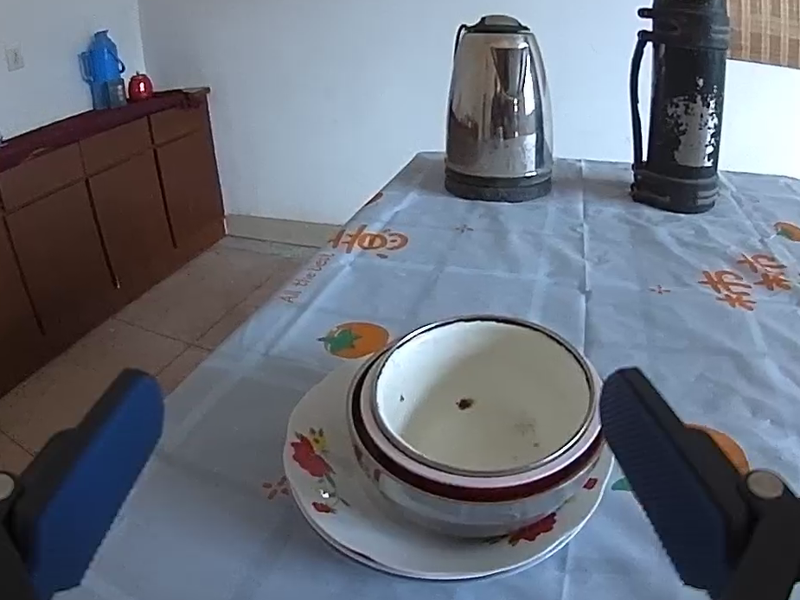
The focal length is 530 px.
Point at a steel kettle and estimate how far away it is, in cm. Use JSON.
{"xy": [498, 111], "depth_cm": 68.4}
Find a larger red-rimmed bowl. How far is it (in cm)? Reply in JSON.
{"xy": [464, 483], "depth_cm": 19.3}
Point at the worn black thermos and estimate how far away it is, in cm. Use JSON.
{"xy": [684, 90], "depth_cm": 58.0}
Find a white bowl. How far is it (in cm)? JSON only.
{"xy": [485, 410], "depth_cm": 28.2}
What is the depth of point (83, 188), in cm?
181.4
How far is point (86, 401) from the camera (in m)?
1.511
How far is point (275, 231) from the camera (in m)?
2.610
